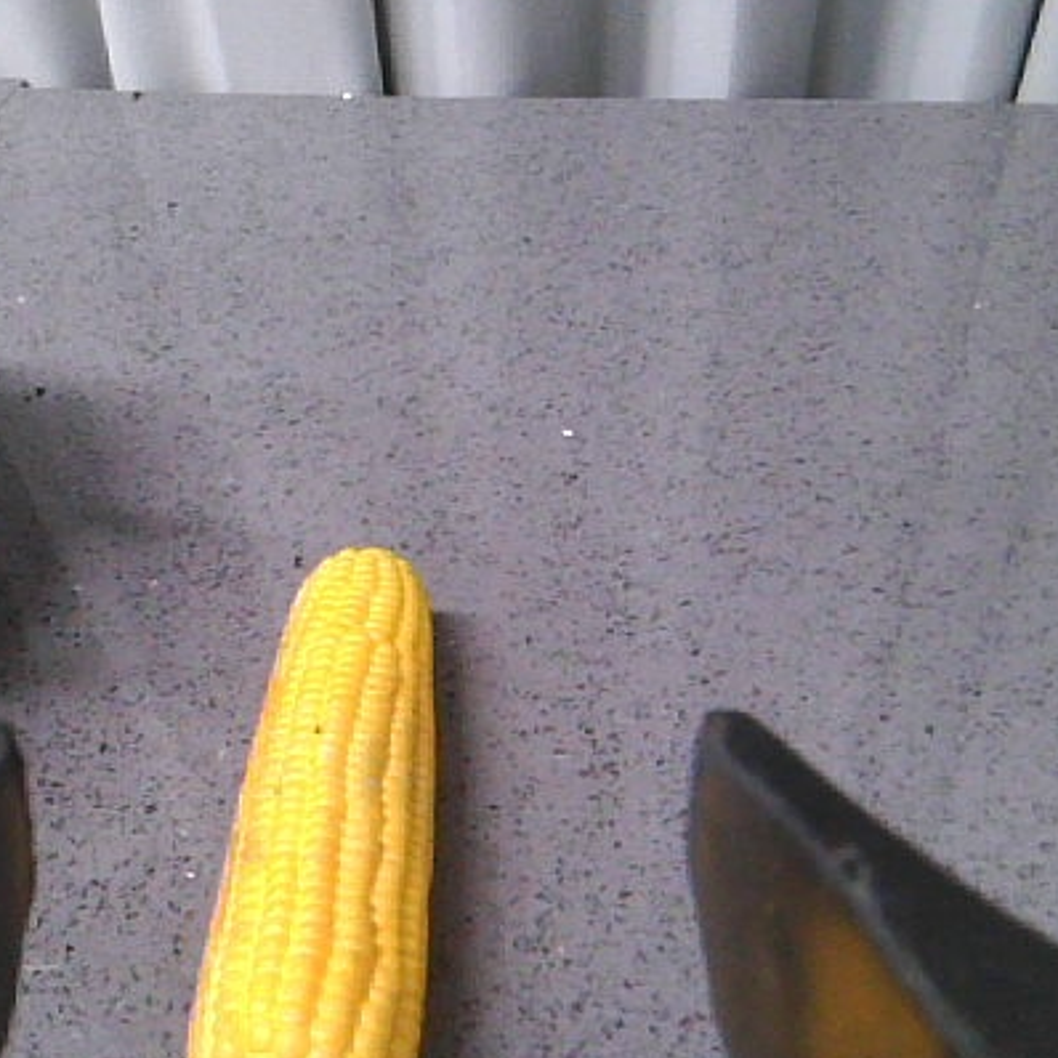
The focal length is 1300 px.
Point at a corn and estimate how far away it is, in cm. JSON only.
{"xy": [309, 1003], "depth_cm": 26.5}
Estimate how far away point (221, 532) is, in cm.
43.9
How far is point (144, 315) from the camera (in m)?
0.54
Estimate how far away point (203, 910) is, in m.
0.34
